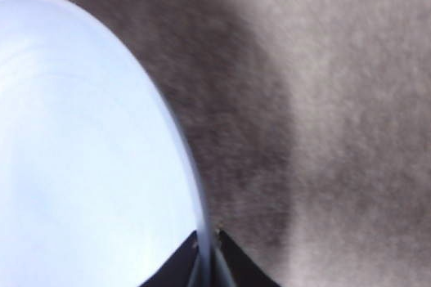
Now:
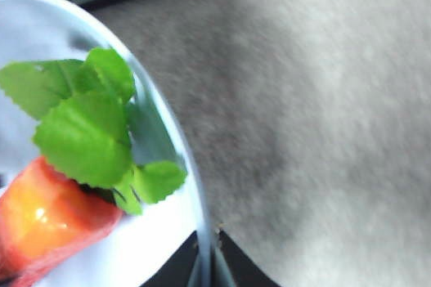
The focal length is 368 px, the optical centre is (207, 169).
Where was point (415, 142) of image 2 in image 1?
[410, 141]
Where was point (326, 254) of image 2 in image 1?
[314, 261]
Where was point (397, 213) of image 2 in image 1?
[389, 218]
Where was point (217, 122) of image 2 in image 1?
[196, 116]
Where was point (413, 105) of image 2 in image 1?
[408, 98]
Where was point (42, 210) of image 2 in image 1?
moved
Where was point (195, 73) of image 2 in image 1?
[170, 61]
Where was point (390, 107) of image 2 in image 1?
[383, 101]
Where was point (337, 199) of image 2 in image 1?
[325, 202]
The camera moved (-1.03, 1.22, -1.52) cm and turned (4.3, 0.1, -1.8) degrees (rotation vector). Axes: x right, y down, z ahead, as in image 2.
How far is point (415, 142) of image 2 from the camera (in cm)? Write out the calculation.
Match in image 1: (410, 141)
Lens distortion: small
With the camera's turn undone = (410, 141) rotated by (-4.3, -0.1, 1.8) degrees = (409, 175)
Disparity in y = 175 - 142 = 33 px
Pixels from centre = 175 - 169 = 6 px
Depth = (focal length * move down - pixels from centre * move ahead) / disparity = (368 * 1.22 - 6 * (-1.52)) / 33 = (448.96 - (-9.12)) / 33 = 458.08 / 33 = 13.9 cm
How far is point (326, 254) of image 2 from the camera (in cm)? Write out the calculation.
Match in image 1: (314, 261)
Lens distortion: small
With the camera's turn undone = (314, 261) rotated by (-4.3, -0.1, 1.8) degrees = (312, 294)
Disparity in y = 294 - 254 = 40 px
Pixels from centre = 294 - 169 = 125 px
Depth = (focal length * move down - pixels from centre * move ahead) / disparity = (368 * 1.22 - 125 * (-1.52)) / 40 = (448.96 - (-190)) / 40 = 638.96 / 40 = 16.0 cm
